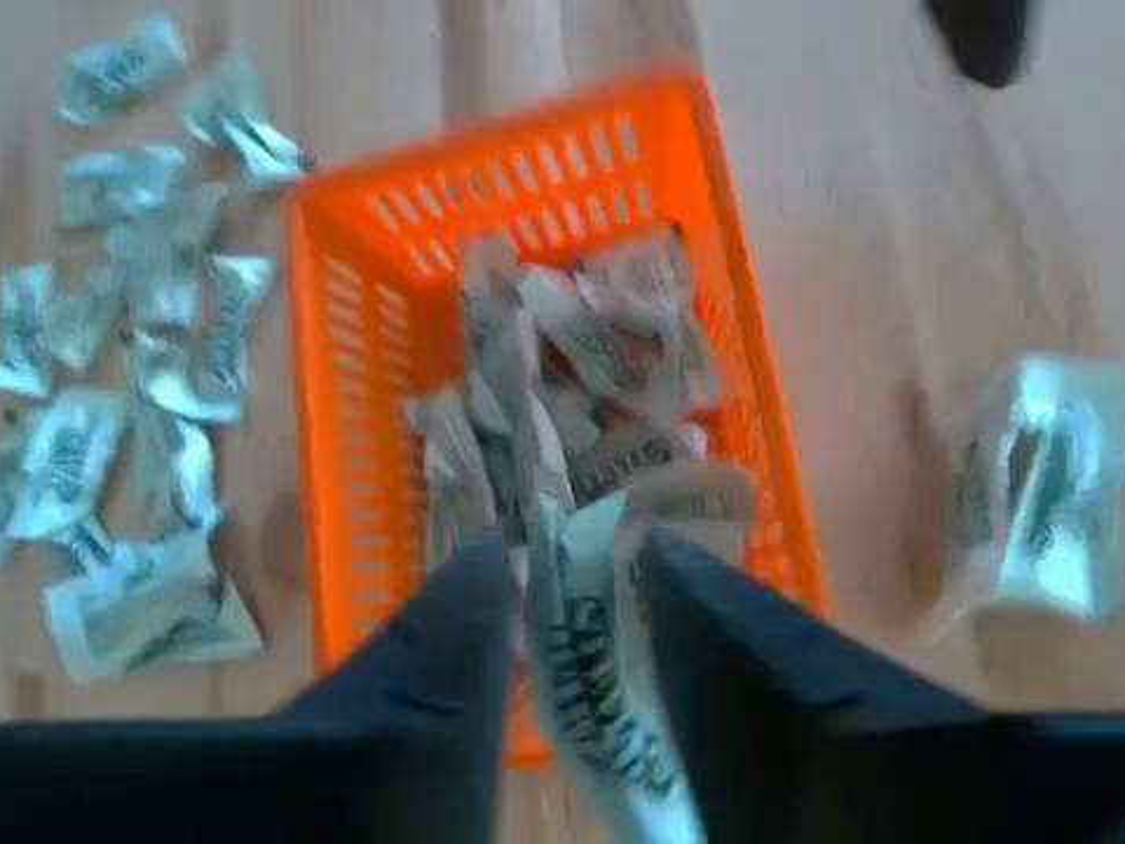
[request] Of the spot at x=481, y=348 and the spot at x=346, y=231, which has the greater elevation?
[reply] the spot at x=346, y=231
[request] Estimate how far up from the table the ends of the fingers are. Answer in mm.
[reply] 112 mm
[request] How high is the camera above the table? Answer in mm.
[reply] 222 mm
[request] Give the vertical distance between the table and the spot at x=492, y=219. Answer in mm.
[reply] 25 mm
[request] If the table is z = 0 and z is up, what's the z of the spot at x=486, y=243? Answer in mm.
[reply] 19 mm
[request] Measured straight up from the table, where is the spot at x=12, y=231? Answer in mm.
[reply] 0 mm
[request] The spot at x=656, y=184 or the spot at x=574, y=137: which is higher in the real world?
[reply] the spot at x=574, y=137
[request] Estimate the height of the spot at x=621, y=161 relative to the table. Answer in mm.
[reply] 35 mm
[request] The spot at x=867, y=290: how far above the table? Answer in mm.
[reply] 0 mm
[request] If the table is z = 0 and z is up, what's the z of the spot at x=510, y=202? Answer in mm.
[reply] 30 mm
